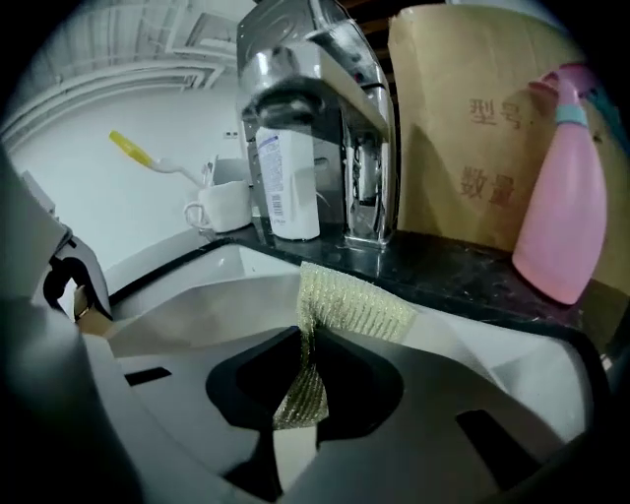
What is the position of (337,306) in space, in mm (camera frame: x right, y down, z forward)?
(19, 43, 110)

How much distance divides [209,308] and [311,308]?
0.11 metres

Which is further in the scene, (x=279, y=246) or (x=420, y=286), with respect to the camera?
(x=279, y=246)

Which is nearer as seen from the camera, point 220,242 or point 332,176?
point 220,242

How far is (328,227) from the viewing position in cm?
21.0

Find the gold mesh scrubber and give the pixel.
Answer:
[346, 303]

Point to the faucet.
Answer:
(325, 119)

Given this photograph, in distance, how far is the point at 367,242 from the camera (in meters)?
0.14

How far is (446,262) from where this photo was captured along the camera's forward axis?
0.10m

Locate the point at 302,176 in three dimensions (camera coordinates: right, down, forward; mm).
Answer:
(-11, -80, 149)

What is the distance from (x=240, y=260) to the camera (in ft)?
0.85

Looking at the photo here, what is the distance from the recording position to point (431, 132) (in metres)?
0.11

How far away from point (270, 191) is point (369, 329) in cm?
17.9

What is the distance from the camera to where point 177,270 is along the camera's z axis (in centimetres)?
18.5

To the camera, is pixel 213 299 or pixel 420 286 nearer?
pixel 420 286

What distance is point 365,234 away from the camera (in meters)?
0.15

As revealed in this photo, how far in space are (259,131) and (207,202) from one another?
6.40 inches

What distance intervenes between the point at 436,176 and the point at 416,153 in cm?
3.5

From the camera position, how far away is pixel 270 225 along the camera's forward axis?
0.27 m
